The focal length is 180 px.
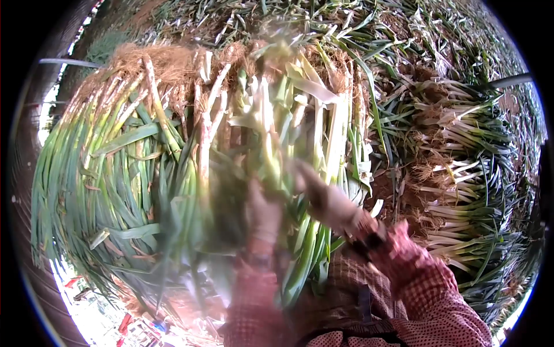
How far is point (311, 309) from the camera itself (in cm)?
39.2

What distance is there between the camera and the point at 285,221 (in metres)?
0.379

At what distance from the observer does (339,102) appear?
0.473 meters

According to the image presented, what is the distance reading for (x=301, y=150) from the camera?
0.516 metres

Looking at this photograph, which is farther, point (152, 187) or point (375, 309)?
point (152, 187)

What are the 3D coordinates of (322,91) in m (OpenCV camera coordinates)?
(0.116, -0.273, 0.459)

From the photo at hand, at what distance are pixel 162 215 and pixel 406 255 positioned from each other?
1.914ft

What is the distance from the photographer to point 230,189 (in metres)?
0.478

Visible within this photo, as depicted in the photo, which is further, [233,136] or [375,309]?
[233,136]

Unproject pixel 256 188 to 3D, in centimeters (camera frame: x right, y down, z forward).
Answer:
(-5.6, 0.8, 37.4)

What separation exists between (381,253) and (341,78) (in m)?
0.500

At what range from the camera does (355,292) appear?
0.384 meters

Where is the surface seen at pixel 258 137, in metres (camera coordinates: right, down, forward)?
(-0.066, -0.127, 0.463)

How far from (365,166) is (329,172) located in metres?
0.194

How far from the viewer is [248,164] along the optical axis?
479mm

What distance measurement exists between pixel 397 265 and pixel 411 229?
0.628 metres

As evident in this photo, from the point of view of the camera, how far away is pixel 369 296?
0.339 meters

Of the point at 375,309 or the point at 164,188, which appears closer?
the point at 375,309

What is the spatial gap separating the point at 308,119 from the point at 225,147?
263mm

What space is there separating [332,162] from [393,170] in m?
0.570

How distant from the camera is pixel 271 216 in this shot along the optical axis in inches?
13.87
